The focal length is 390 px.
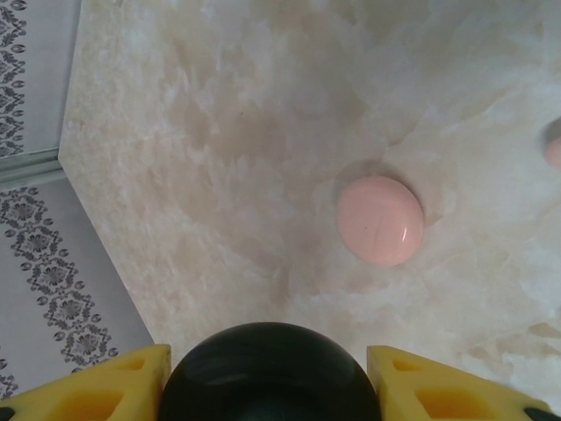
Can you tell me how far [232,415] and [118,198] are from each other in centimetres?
45.9

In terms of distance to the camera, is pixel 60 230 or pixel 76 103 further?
pixel 60 230

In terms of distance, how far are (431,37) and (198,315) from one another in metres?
0.355

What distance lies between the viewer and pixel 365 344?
26.0 centimetres

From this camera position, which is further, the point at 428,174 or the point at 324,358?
the point at 428,174

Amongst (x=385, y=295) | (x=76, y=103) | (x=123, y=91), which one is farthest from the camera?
(x=76, y=103)

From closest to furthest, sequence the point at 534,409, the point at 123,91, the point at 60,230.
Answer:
the point at 534,409
the point at 123,91
the point at 60,230

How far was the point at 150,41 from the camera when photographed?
326mm

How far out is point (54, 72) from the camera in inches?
19.62

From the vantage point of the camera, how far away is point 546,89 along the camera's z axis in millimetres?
152

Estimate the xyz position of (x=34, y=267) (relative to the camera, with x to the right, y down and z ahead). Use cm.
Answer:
(-38.2, 8.8, 58.0)

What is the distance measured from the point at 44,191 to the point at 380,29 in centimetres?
63.7

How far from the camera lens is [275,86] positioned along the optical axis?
9.70 inches

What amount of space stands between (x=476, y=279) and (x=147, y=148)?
1.042 ft

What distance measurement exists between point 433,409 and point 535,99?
0.138 meters

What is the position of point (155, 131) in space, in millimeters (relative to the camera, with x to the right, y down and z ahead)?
(-120, -75, 367)

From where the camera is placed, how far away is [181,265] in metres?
0.415

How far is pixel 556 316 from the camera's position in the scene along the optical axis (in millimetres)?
173

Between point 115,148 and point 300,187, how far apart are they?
0.281 m

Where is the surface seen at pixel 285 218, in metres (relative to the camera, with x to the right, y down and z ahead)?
(0.004, 0.006, 0.277)

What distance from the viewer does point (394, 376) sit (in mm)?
74

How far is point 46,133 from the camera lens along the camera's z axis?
597 millimetres
